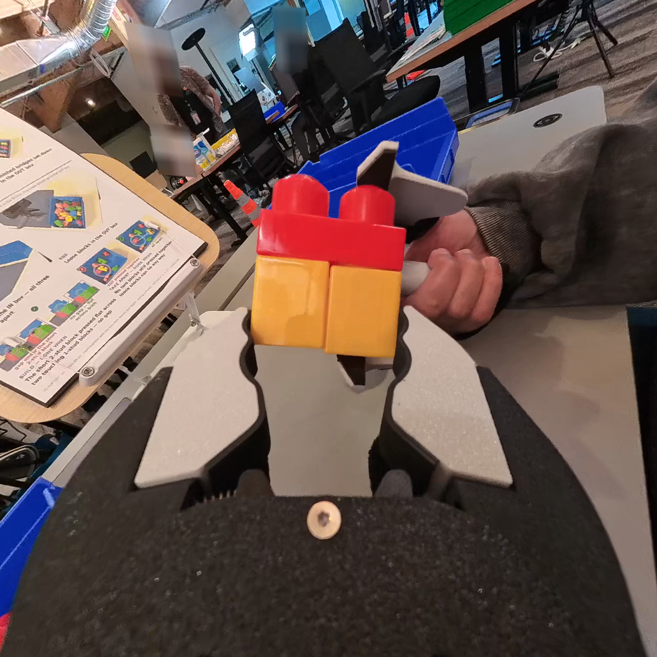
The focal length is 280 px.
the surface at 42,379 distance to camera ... 31 cm
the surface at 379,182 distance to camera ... 13 cm
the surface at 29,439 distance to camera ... 190 cm
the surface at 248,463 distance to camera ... 7 cm
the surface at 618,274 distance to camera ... 20 cm
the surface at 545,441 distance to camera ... 7 cm
